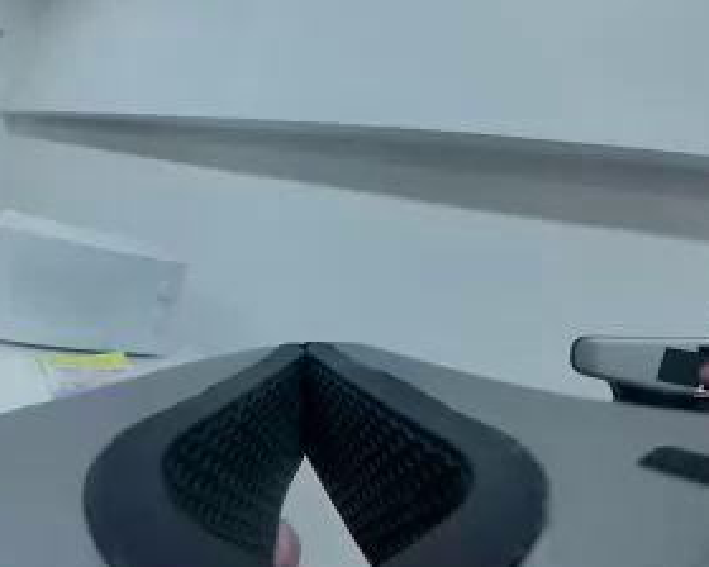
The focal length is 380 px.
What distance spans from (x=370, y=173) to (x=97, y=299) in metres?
0.69

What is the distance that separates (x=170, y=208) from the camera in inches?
48.92

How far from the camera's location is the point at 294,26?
0.87 m

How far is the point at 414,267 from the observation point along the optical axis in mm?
931

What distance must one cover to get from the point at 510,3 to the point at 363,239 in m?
0.66

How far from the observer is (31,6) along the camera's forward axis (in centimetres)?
161.7

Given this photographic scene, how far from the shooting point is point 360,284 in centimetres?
99.0

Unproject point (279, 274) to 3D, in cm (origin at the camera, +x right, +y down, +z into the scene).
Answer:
(-20.7, -2.0, 108.0)

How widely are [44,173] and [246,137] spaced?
1.42 metres

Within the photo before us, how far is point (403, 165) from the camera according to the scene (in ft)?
3.03

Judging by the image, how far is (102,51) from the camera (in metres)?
1.25

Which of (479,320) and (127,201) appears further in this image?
(127,201)

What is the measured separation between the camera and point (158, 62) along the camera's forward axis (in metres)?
1.09

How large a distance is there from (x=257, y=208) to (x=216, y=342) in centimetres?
43.4

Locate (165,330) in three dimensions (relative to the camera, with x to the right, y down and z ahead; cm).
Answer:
(-38.2, 11.4, 76.3)

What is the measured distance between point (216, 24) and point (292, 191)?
2.065ft

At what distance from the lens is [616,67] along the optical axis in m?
0.61

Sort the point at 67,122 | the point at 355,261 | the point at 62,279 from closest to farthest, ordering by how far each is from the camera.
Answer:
1. the point at 62,279
2. the point at 355,261
3. the point at 67,122

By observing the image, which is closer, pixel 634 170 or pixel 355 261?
pixel 634 170

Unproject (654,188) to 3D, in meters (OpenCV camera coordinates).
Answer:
(0.640, -0.154, 0.711)

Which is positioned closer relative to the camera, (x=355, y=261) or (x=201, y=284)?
(x=355, y=261)

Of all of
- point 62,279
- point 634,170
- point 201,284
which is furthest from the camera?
point 201,284

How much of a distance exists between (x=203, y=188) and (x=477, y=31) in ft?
3.12
